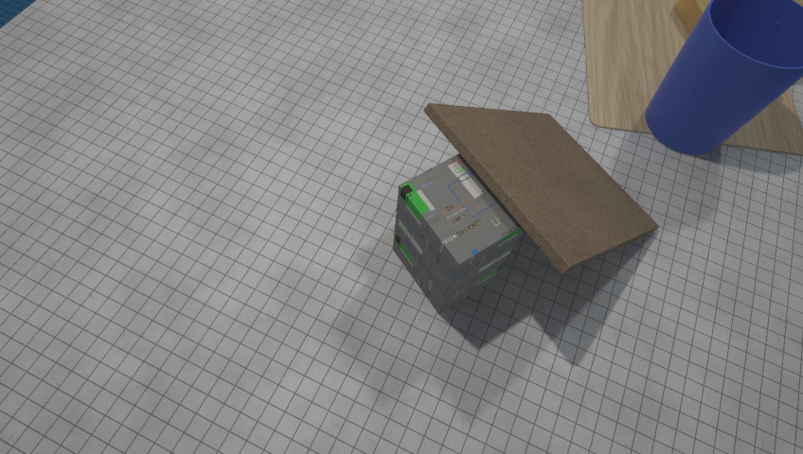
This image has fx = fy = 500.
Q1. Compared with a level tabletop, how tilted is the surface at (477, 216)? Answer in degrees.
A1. 0 deg

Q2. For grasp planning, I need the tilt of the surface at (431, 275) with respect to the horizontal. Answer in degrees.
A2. 90 deg

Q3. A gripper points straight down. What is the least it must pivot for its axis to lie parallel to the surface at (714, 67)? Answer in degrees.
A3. 3 deg

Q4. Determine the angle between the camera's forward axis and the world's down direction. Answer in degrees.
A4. 28 deg

